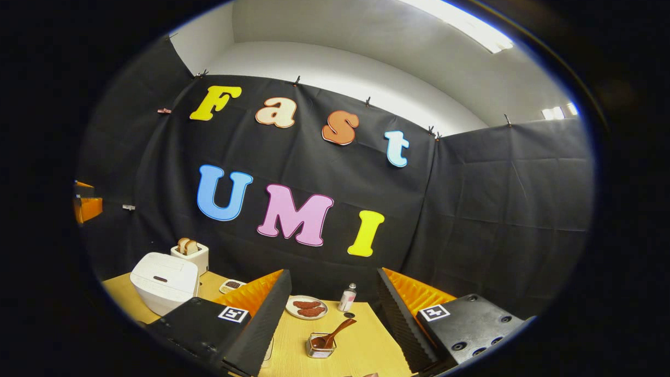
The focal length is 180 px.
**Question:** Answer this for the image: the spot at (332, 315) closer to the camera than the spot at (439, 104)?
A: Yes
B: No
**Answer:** A: Yes

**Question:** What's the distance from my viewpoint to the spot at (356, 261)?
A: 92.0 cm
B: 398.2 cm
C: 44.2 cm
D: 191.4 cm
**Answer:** A: 92.0 cm

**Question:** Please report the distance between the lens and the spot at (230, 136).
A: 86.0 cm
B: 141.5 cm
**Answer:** A: 86.0 cm

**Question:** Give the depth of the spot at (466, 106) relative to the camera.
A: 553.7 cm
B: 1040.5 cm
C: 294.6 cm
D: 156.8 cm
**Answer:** D: 156.8 cm

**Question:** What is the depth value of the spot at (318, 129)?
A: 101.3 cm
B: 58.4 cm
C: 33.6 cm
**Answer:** A: 101.3 cm

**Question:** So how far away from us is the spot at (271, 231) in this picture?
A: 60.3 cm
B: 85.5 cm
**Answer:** B: 85.5 cm

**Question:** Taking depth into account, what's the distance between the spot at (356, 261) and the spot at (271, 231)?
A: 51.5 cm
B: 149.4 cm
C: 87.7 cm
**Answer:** A: 51.5 cm

